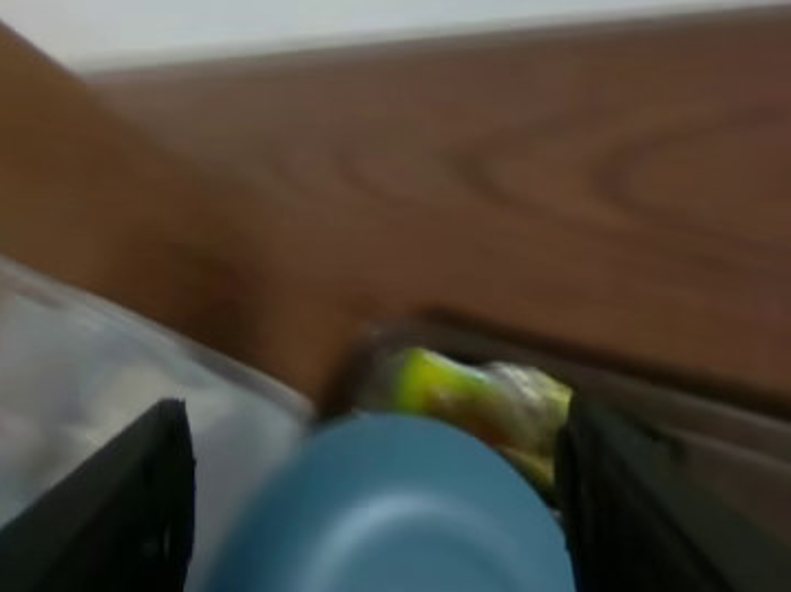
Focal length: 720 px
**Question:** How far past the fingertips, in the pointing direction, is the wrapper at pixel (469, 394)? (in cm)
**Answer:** 19.5cm

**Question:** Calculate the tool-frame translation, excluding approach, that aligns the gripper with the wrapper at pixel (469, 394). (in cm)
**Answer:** right 4.9cm; down 15.3cm

